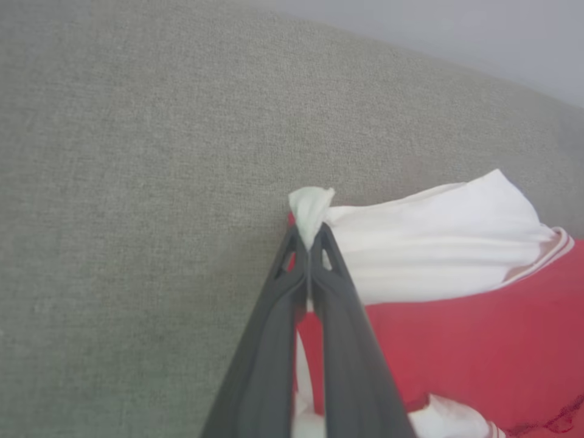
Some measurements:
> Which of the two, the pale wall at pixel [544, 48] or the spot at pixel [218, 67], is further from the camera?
the pale wall at pixel [544, 48]
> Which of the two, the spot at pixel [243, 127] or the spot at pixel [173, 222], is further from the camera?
the spot at pixel [243, 127]
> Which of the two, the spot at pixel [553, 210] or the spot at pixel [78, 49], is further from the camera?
the spot at pixel [553, 210]
